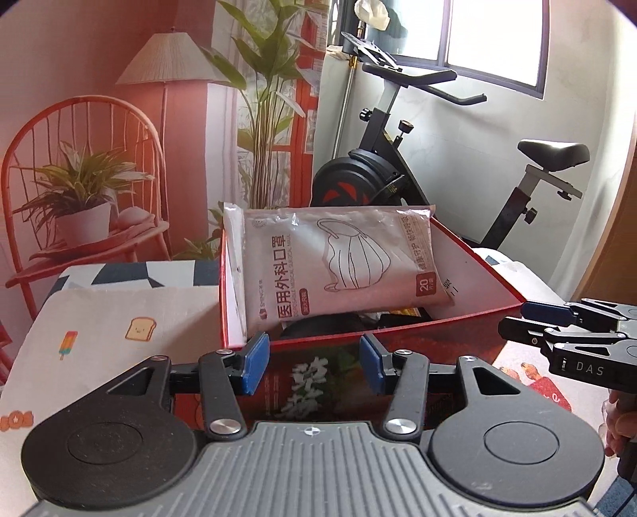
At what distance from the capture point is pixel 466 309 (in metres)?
0.34

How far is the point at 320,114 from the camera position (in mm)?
1294

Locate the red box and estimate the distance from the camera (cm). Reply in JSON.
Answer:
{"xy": [398, 341], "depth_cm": 22.0}

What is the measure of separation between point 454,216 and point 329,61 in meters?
0.93

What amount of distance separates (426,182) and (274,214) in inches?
42.96

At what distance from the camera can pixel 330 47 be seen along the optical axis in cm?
115.3

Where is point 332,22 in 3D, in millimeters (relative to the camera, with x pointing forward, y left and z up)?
(1249, -109, 1390)

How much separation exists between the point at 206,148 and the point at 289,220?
46.1 cm

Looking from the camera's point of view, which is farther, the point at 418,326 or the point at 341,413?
the point at 341,413

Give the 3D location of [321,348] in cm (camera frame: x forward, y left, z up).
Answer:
(20.2, -0.5, -5.6)

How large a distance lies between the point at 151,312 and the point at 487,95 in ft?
4.29

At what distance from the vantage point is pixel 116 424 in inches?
2.06

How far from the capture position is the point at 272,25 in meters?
0.60

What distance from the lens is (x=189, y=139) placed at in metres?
0.64

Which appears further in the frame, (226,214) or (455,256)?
(455,256)

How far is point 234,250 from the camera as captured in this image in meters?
0.33

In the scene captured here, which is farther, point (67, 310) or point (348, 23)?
point (348, 23)

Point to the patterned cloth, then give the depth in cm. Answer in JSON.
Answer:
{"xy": [119, 318], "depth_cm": 35.7}

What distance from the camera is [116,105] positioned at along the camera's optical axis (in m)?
0.46
